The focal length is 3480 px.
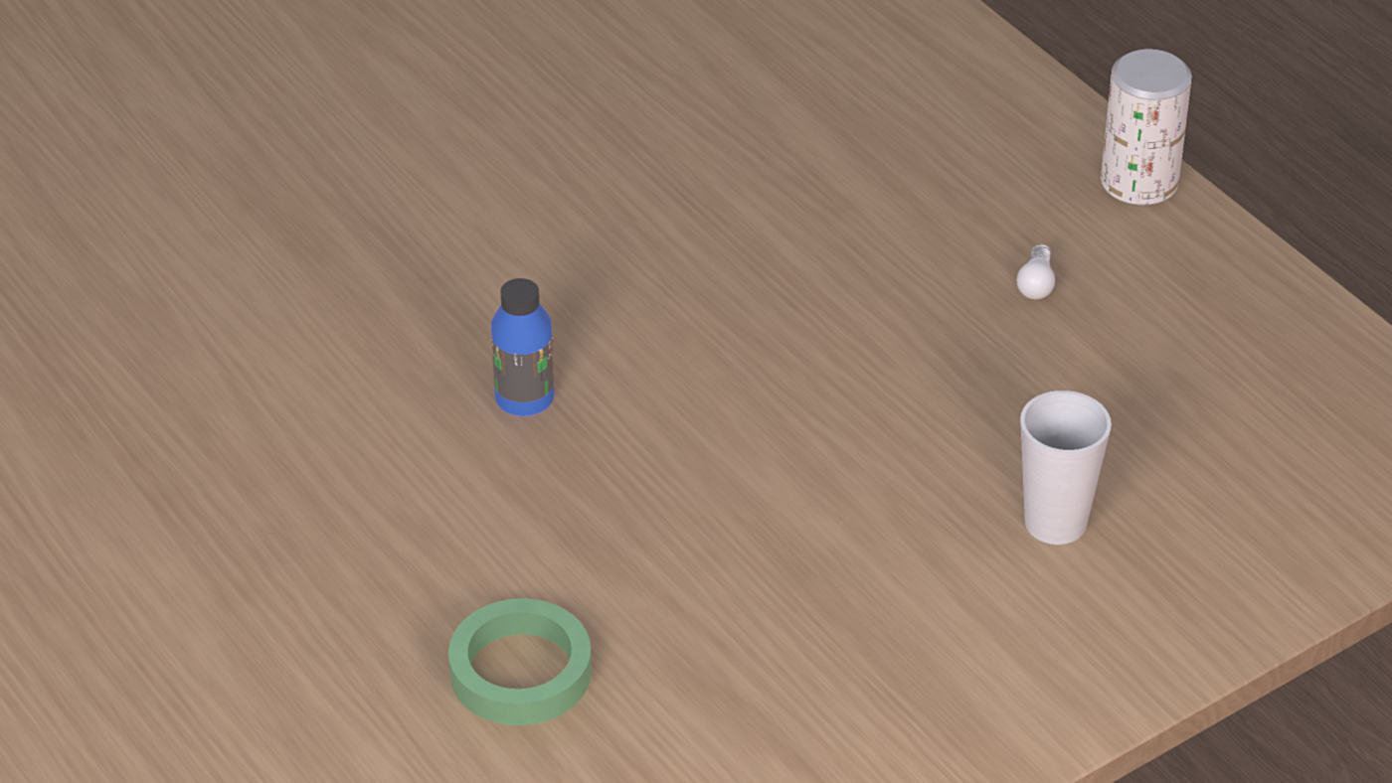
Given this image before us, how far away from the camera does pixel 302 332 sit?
2.831 meters

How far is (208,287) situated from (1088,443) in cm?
74.8

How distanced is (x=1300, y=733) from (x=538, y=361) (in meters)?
1.135

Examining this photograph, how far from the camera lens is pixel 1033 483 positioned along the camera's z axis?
261.7cm

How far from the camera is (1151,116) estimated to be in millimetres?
2876

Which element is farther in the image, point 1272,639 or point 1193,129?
point 1193,129

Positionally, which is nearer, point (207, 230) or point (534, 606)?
point (534, 606)

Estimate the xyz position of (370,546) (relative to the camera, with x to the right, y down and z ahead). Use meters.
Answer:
(-0.248, 0.118, 2.654)

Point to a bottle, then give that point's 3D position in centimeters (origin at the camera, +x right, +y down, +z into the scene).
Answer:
[522, 351], at (-13.5, -3.1, 271.1)

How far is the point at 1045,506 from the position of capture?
262.5 cm

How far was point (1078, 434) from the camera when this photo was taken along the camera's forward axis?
264.1 centimetres

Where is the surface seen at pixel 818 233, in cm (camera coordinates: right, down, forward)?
(10.3, -13.3, 292.1)

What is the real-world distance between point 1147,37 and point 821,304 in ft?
5.267

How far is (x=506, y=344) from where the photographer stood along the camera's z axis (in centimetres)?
271.0

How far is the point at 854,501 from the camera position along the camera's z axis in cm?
268.9

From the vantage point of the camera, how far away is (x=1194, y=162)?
13.676ft

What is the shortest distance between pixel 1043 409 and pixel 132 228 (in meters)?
0.809

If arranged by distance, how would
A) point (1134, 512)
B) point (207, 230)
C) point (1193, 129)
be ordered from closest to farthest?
point (1134, 512) → point (207, 230) → point (1193, 129)
